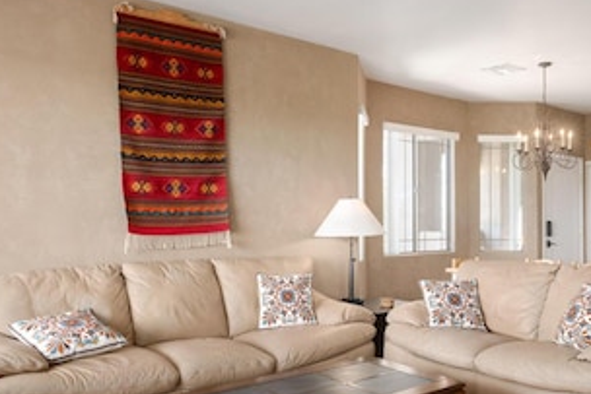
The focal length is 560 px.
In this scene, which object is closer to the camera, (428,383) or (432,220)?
(428,383)

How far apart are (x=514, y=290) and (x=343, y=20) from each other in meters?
2.31

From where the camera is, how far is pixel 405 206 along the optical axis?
598 cm

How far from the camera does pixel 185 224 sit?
13.4ft

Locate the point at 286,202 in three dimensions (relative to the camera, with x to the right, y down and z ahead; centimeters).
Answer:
(-4, 6, 459)

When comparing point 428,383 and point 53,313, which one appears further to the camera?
point 53,313

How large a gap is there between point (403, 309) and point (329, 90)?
6.81ft

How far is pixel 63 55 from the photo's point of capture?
148 inches

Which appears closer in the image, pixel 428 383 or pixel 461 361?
pixel 428 383

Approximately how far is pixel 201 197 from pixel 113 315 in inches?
42.5

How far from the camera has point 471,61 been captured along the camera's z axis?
503cm

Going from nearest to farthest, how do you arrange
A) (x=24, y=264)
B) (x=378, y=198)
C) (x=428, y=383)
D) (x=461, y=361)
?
(x=428, y=383)
(x=461, y=361)
(x=24, y=264)
(x=378, y=198)

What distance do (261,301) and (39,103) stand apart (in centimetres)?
181

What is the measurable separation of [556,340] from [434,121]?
367 centimetres

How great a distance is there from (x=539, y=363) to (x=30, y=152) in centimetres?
313

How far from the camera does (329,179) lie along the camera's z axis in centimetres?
483

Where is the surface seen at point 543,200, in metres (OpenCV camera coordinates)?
(3.07, 0.05, 6.56)

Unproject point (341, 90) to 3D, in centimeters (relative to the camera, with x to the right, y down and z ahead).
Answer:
(43, -92, 493)

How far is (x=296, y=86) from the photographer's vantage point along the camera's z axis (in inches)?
185

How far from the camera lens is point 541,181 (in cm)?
652

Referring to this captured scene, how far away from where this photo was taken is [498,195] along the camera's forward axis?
6.56 m

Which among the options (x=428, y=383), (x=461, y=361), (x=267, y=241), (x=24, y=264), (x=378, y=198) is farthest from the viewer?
(x=378, y=198)

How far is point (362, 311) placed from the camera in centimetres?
379
